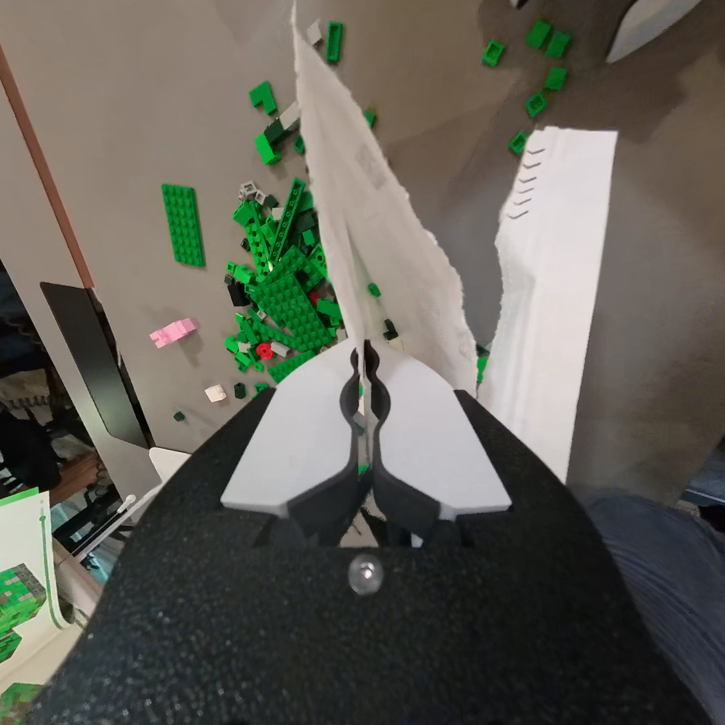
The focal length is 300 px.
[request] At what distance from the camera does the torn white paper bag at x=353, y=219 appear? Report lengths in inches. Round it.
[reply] 4 in
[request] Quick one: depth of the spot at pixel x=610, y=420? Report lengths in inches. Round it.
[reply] 8 in
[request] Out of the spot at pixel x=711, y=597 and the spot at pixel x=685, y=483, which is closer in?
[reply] the spot at pixel x=711, y=597
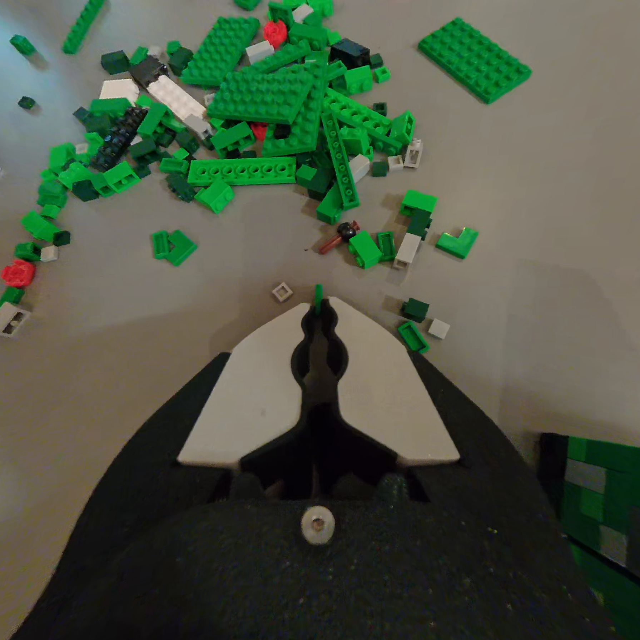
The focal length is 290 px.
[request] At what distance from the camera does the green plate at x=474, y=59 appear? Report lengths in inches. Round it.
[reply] 7 in
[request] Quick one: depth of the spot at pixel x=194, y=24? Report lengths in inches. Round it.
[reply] 9 in
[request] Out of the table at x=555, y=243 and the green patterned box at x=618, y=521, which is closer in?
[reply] the green patterned box
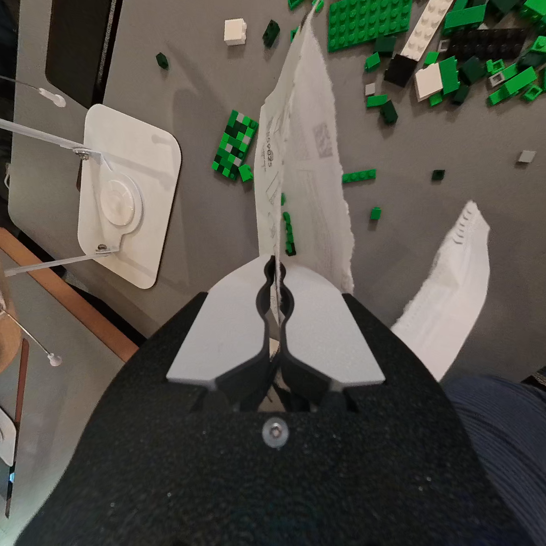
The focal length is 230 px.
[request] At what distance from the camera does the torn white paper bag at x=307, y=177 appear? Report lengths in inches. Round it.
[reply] 4 in
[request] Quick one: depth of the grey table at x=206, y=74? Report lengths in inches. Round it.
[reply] 10 in
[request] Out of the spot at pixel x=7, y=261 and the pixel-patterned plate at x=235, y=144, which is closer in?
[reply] the pixel-patterned plate at x=235, y=144
